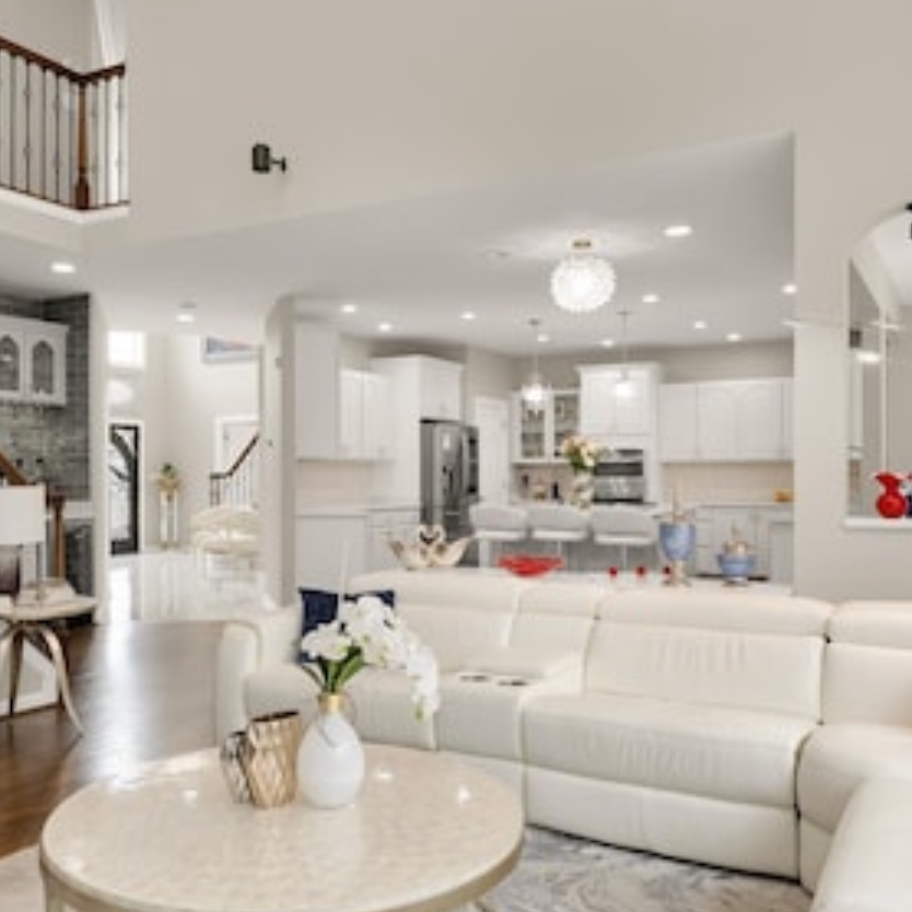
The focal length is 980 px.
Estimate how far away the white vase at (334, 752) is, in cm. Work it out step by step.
Opposite edges: (331, 693), (330, 809)
Physical size ~ 26.7 cm
Apparent size = sqrt((331 - 330)**2 + (809 - 693)**2) = 116 px
Depth = focal length * physical size / apparent size = 980 * 26.7 / 116 = 225.6 cm
